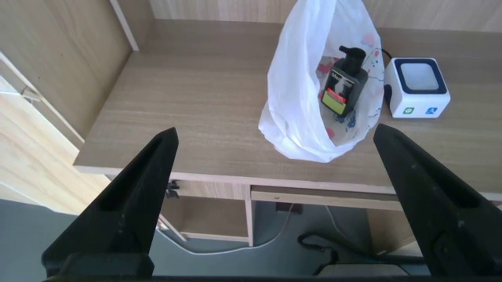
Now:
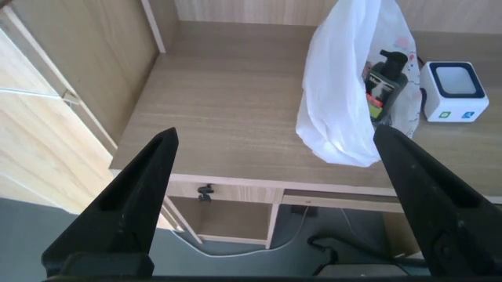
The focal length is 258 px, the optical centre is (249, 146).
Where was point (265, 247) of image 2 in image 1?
[248, 245]
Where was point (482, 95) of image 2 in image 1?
[444, 91]
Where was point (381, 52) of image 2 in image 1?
[340, 48]
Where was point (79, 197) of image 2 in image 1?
[60, 195]
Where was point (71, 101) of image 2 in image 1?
[32, 98]
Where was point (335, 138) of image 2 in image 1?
[292, 133]
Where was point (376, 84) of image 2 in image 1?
[337, 80]
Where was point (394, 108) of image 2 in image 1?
[358, 104]
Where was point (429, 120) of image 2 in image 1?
[394, 116]
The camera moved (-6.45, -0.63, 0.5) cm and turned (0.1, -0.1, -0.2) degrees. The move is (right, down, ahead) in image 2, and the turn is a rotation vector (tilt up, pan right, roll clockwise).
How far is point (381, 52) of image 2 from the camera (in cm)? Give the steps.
Match in image 1: (340, 48)
Lens distortion: small
Without the rotation = (340, 48) rotated by (-0.1, 0.1, 0.2) degrees = (341, 49)
Disparity in x = 341 - 381 = -40 px
Pixels from centre = 341 - 249 = 92 px
Depth = (focal length * move right - pixels from centre * move ahead) / disparity = (258 * (-6.45) - 92 * 0.5) / (-40) = (-1664.1 - 46) / (-40) = -1710.1 / (-40) = 42.8 cm
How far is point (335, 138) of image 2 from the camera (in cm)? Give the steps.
Match in image 1: (292, 133)
Lens distortion: small
Without the rotation = (292, 133) rotated by (-0.1, 0.1, 0.2) degrees = (293, 134)
Disparity in x = 293 - 335 = -42 px
Pixels from centre = 293 - 249 = 44 px
Depth = (focal length * move right - pixels from centre * move ahead) / disparity = (258 * (-6.45) - 44 * 0.5) / (-42) = (-1664.1 - 22) / (-42) = -1686.1 / (-42) = 40.1 cm
